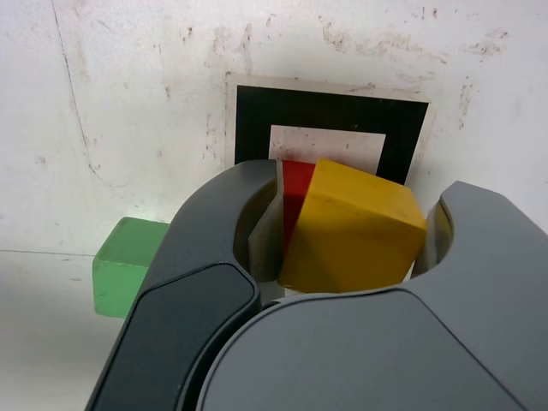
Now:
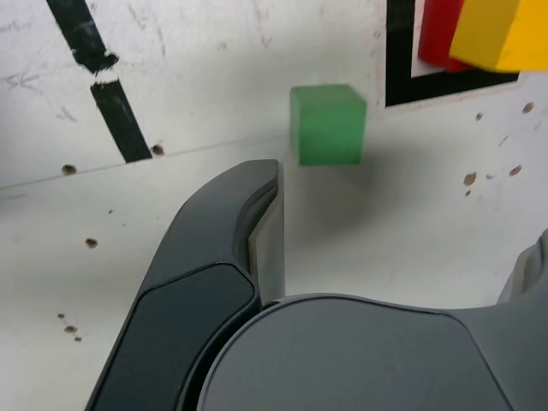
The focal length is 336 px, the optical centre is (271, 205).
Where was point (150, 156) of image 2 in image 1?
out of view
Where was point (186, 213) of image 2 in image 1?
on the gripper
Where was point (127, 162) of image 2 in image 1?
out of view
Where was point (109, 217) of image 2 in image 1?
out of view
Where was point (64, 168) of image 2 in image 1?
out of view
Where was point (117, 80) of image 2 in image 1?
out of view
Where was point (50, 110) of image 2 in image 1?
out of view
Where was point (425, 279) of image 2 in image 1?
out of view
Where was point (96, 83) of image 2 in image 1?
out of view
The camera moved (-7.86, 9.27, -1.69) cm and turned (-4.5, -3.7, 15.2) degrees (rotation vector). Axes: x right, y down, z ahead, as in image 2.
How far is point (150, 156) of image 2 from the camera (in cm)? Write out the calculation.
In image 1: out of view, so can't triangulate
Depth by eye: about 23.6 cm
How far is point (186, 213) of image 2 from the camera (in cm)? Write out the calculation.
In image 1: it moves with the camera, so can't triangulate
Depth by eye: about 9.1 cm
